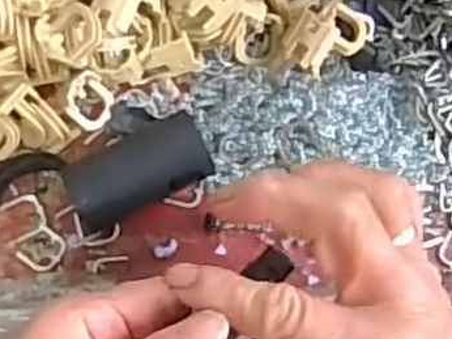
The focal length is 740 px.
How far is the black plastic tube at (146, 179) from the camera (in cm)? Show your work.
Endpoints: (73, 207), (203, 137)
True span ≈ 6.5 cm
Span in pixels = sqrt((203 - 73)^2 + (207 - 137)^2) = 148 px
Depth = focal length * true span / span in pixels = 740 * 6.5 / 148 = 32.5 cm
